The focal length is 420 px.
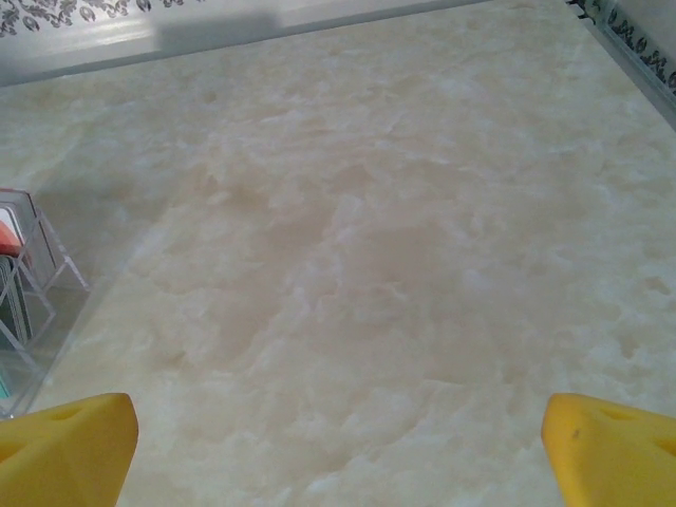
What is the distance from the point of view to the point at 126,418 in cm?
9.0

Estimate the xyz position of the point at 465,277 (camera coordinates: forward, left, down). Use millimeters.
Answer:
(270, -83, 13)

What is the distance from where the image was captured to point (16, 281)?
241 millimetres

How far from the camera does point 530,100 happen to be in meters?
0.352

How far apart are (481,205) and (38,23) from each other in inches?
18.92

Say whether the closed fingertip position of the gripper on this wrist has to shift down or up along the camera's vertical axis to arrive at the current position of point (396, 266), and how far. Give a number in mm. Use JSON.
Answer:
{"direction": "up", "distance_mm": 29}

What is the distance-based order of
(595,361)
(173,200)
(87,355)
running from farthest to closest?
(173,200) → (87,355) → (595,361)

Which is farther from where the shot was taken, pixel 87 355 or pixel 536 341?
pixel 87 355

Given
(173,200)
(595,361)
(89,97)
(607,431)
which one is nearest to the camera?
(607,431)

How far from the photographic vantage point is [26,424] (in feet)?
0.244

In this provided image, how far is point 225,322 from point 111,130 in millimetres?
245

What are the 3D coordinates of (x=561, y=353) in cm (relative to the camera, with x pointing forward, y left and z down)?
(23.8, -12.9, 5.5)

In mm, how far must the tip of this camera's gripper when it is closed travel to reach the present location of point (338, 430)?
147

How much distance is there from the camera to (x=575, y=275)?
26.3cm

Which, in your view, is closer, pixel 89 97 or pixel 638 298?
pixel 638 298

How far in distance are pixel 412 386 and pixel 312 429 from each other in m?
0.061

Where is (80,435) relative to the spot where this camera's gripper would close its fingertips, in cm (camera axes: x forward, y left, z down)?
(-1.8, 4.8, -0.3)

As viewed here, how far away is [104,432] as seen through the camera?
0.082 metres

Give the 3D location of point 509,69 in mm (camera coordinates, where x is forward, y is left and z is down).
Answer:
(378, -157, -173)

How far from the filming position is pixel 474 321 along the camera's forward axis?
0.253 metres

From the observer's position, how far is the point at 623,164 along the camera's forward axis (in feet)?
1.004

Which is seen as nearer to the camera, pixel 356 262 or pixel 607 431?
pixel 607 431

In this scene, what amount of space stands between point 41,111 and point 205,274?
0.290m

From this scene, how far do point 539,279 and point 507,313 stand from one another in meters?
0.033

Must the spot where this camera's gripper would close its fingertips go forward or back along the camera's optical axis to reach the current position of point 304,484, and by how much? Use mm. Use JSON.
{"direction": "forward", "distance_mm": 122}

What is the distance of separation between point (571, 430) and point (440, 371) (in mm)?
159

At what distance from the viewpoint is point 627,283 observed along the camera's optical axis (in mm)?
256
